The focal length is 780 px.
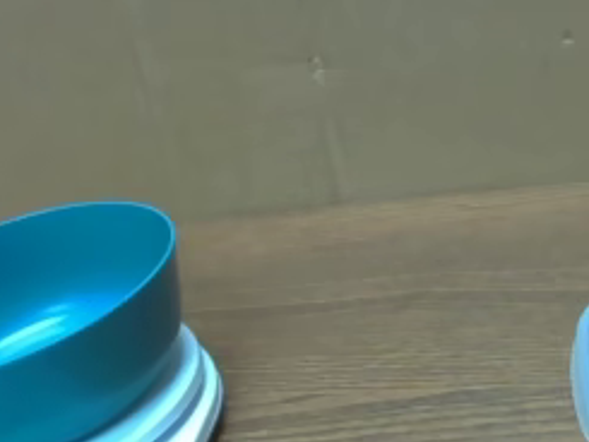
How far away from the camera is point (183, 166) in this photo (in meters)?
0.68

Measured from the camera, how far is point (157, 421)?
373 millimetres

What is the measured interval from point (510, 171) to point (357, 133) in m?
0.13

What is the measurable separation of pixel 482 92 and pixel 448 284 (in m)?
0.17

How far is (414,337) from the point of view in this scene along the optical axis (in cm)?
45.4

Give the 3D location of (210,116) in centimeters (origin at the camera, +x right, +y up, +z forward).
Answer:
(-6.8, 8.6, 65.2)

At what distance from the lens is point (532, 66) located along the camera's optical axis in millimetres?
568

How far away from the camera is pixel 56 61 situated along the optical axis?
66.6 cm

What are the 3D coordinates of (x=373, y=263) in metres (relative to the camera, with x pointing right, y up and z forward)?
(0.057, -0.030, 0.549)

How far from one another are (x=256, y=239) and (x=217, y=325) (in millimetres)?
125

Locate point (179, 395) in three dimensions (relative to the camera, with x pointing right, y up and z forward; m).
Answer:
(-0.055, -0.085, 0.386)

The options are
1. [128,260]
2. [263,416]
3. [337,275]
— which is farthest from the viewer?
[337,275]

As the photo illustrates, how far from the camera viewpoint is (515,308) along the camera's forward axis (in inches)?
17.96

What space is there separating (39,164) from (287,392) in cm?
38.6

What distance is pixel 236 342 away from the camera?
492mm

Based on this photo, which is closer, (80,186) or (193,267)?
(193,267)

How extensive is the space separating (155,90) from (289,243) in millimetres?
175

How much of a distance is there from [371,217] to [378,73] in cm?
11.3

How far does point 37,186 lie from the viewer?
724 mm

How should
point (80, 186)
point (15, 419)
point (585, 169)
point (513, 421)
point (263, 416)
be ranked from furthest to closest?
point (80, 186)
point (585, 169)
point (263, 416)
point (513, 421)
point (15, 419)

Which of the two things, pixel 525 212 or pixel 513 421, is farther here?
pixel 525 212

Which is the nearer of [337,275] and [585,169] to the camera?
[337,275]

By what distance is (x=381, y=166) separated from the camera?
0.63 m
